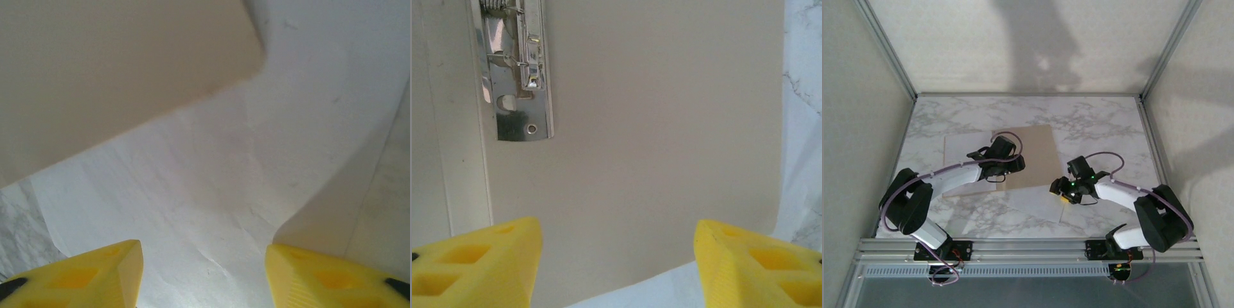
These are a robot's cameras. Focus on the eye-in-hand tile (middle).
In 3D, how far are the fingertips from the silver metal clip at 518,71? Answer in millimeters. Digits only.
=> 97
